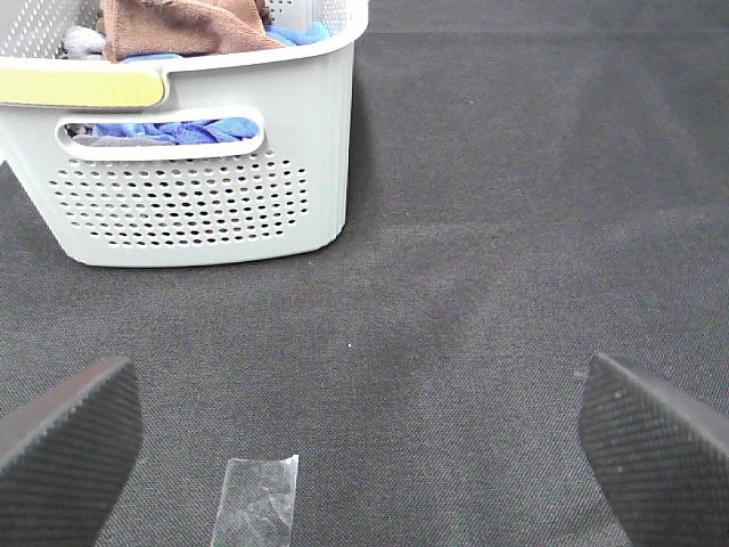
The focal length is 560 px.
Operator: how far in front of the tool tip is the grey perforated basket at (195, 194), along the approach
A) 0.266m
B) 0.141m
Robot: A)
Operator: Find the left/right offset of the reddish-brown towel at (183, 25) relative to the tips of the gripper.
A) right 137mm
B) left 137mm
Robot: B)
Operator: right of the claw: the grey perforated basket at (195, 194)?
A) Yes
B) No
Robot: B)
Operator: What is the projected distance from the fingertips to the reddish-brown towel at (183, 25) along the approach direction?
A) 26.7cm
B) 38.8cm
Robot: B)
